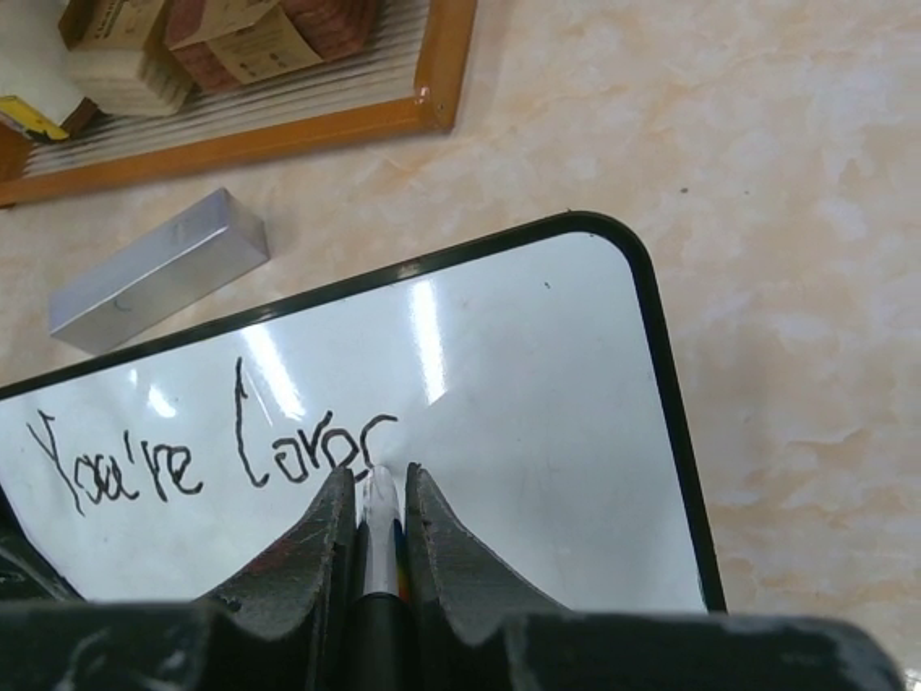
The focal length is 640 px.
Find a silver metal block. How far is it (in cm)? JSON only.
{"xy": [205, 247], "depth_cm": 41.6}
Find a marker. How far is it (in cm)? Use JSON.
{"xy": [378, 657], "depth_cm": 8.3}
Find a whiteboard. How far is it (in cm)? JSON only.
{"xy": [490, 364], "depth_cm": 19.5}
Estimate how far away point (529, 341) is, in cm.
18.9
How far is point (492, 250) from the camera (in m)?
0.187
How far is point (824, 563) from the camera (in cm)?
24.7
